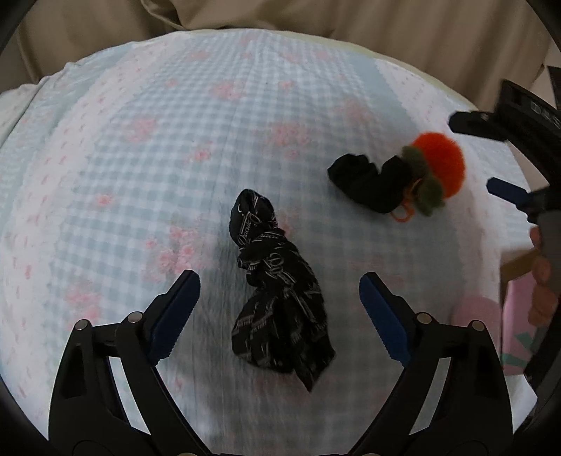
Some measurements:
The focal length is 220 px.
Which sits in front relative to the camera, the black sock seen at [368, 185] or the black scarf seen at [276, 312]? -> It's the black scarf.
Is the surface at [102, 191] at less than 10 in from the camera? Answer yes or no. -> Yes
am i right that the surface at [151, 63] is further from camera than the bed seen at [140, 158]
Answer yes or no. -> Yes
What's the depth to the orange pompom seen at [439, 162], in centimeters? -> I'd estimate 16.5 cm.
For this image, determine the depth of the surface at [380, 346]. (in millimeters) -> I'd estimate 129 mm.
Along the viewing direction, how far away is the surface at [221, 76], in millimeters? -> That's 250 mm.
